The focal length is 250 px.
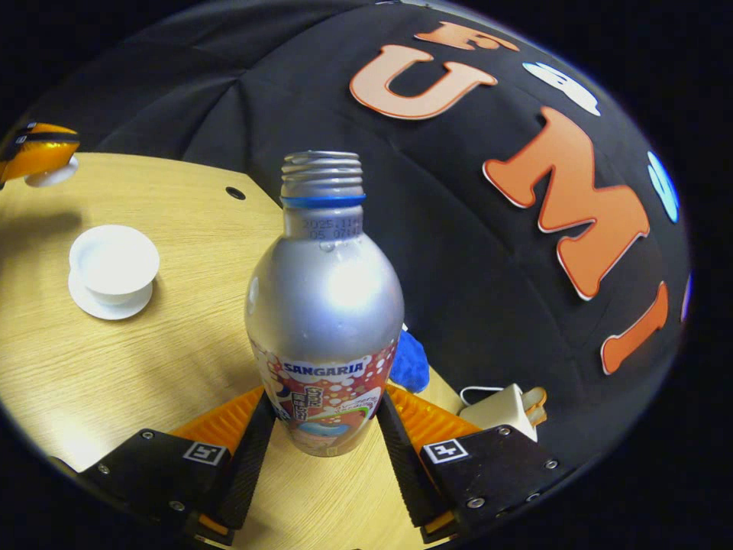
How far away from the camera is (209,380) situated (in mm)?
159

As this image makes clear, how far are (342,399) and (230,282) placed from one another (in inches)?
9.77

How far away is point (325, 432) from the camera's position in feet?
0.292

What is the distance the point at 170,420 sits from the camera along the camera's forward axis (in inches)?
4.11

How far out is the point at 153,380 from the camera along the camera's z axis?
118 mm

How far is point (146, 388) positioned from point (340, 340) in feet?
0.592

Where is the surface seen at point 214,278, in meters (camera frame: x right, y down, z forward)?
(-0.178, 0.004, 0.249)

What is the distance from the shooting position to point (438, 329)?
42.6 centimetres

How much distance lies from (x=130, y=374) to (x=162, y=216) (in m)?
0.255

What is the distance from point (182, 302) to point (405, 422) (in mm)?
232

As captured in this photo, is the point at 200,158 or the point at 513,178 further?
the point at 200,158

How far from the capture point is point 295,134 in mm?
441

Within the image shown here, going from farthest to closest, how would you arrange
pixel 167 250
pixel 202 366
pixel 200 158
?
pixel 200 158
pixel 167 250
pixel 202 366

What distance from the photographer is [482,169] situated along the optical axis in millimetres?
334

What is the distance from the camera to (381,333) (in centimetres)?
7.1

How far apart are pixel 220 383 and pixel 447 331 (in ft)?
1.232

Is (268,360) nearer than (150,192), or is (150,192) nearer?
(268,360)

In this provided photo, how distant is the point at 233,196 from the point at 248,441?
494 millimetres

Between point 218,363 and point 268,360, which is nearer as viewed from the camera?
point 268,360

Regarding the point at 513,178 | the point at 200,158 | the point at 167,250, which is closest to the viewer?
the point at 167,250

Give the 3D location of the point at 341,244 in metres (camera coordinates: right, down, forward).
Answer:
(-0.007, -0.010, 0.070)

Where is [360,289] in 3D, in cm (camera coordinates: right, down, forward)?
(-0.2, 0.5, 6.9)

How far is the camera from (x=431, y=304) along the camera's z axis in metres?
0.422
